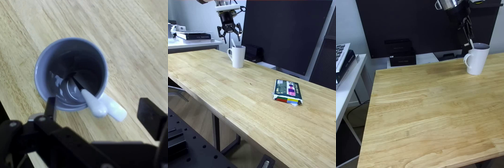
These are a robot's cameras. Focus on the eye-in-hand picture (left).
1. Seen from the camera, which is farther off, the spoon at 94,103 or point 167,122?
The spoon at 94,103 is the more distant one.
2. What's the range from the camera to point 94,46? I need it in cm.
I'd say 18.8 cm.
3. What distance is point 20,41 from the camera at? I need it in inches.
13.5 in or so.
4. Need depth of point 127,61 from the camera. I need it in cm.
About 31.2 cm from the camera.
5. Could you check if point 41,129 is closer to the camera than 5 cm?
no
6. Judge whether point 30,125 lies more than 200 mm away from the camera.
no
